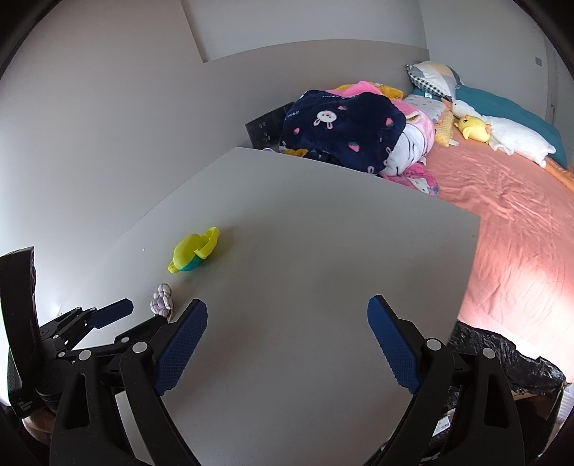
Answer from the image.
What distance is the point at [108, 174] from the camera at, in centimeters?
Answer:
28.5 cm.
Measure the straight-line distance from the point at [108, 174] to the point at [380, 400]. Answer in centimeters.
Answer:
48.5 cm.
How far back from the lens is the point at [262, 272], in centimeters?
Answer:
21.8 cm.
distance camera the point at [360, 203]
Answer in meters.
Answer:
0.249 m.
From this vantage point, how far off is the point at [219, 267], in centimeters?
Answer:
23.5 cm.
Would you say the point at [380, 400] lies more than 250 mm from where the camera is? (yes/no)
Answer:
No.
